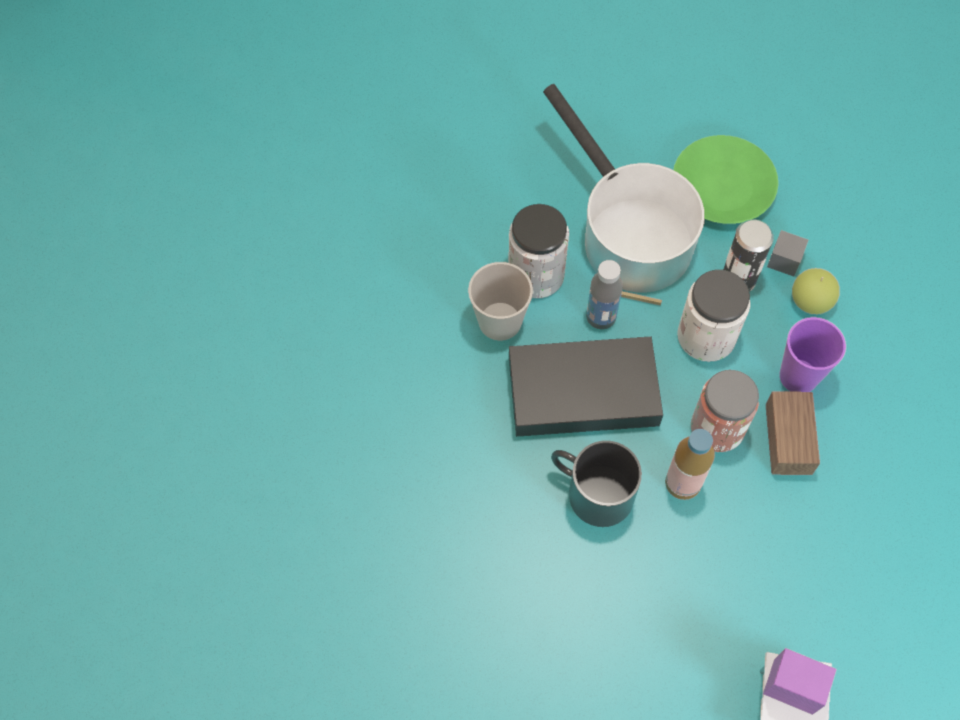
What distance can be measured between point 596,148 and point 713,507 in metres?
0.56

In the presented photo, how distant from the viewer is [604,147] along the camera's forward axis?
196.6 centimetres

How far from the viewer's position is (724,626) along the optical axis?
1.64 meters

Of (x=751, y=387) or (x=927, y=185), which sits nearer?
(x=751, y=387)

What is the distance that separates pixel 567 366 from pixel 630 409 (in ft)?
0.36

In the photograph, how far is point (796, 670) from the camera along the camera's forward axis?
148.2 cm

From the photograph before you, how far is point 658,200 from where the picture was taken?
1.91 m

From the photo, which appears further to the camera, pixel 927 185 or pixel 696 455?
pixel 927 185

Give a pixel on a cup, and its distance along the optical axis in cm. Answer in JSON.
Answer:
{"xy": [500, 299], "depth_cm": 183.6}

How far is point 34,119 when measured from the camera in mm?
1999

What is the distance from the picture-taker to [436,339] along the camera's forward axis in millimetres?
1823

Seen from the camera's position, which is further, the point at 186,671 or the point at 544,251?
the point at 544,251

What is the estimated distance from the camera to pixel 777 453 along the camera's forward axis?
1.69 meters

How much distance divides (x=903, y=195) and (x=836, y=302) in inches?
9.70

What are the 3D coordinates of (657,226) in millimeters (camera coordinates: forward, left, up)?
(1898, -273, 206)

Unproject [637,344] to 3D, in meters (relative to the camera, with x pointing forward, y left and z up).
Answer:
(1.769, -0.226, 0.022)

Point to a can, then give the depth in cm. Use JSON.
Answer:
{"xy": [749, 251], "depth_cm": 173.5}

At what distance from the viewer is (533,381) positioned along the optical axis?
1.75 m

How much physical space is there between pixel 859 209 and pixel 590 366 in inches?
20.45
